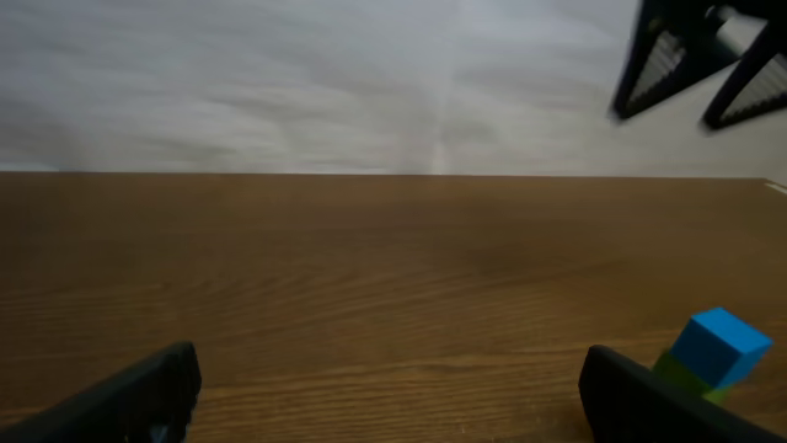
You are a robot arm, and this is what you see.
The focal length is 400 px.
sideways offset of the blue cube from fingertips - 17.7 centimetres to the right
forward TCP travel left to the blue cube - 10.4 centimetres
